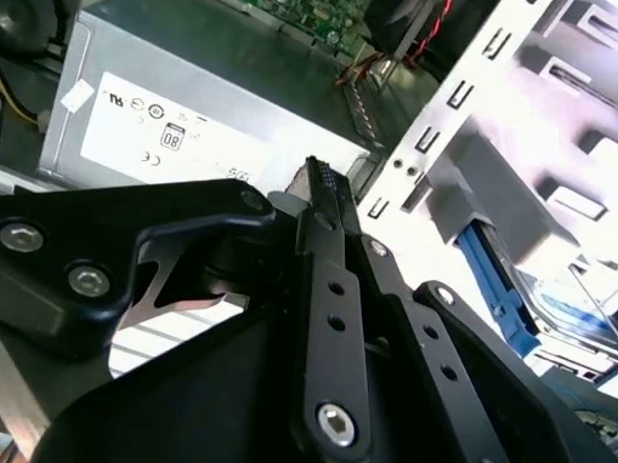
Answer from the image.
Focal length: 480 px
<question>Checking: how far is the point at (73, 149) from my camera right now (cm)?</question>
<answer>21.0 cm.</answer>
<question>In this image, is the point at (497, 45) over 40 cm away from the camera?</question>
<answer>No.</answer>
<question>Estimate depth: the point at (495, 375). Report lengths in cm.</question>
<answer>10.1 cm.</answer>
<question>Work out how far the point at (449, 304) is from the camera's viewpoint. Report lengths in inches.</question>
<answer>4.6 in.</answer>
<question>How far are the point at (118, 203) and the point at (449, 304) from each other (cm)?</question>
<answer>7.8 cm.</answer>
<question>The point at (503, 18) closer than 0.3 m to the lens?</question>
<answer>Yes.</answer>
